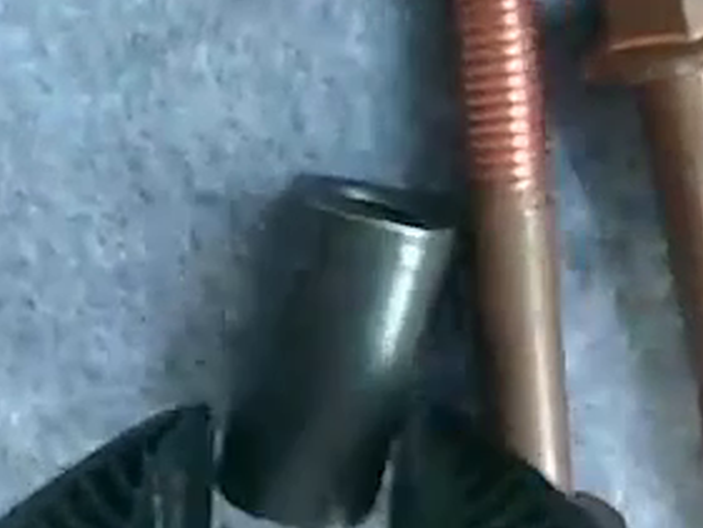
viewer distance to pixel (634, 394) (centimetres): 12.6
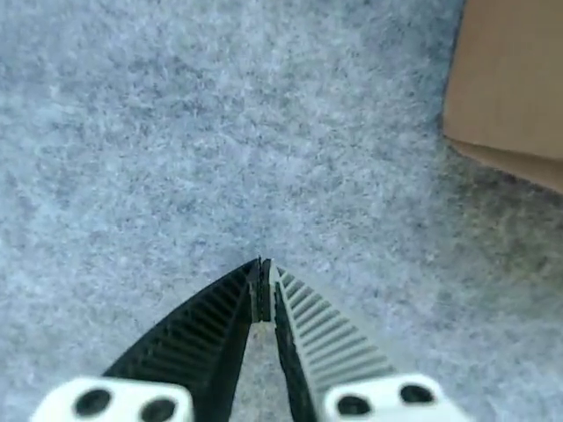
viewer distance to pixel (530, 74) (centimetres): 6.9
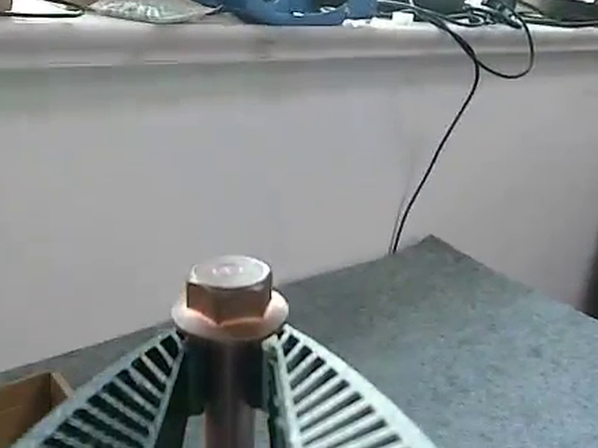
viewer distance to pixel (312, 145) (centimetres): 60.3
